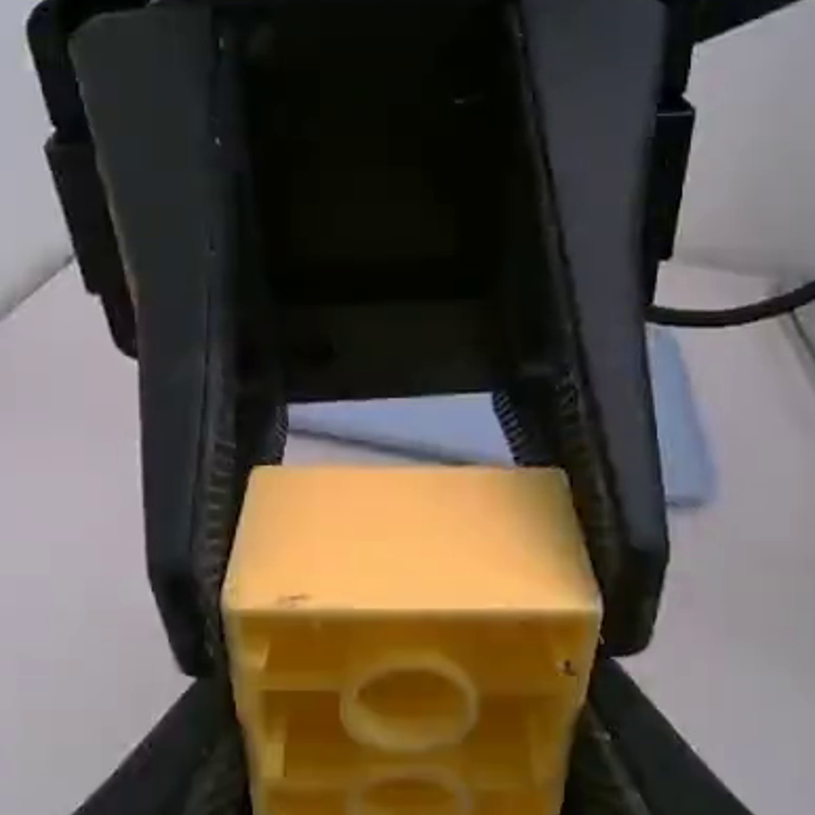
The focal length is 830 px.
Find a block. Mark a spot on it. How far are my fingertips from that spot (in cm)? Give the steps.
Where the fingertips would meet: at (409, 679), depth ≈ 9.5 cm
Block: at (413, 609), depth ≈ 6.6 cm
Forward = object depth - fingertip depth = 6.6 - 9.5 = -2.9 cm
Right of the fingertips ≈ 0.0 cm
Down from the fingertips ≈ -1.6 cm
Distance = √(forward² + right² + down²) = √((-2.9)² + 0.0² + (-1.6)²) = 3.3 cm
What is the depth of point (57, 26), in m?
0.121
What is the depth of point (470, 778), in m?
0.076
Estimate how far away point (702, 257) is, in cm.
92.8
